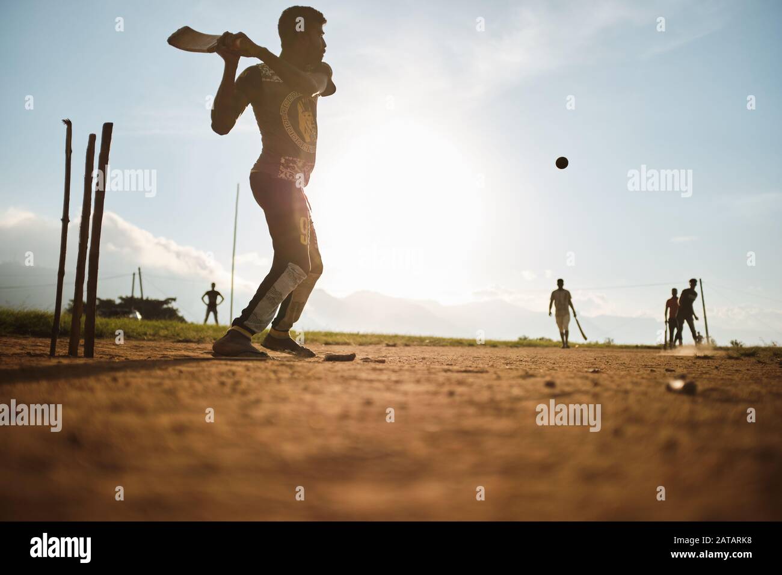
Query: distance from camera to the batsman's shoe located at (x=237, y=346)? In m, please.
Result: 2.76 m.
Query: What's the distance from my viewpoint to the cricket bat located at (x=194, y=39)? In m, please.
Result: 2.92 m.
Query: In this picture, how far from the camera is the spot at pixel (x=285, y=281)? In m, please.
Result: 2.88 m.
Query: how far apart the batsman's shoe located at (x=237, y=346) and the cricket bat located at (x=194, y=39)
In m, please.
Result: 1.53 m.
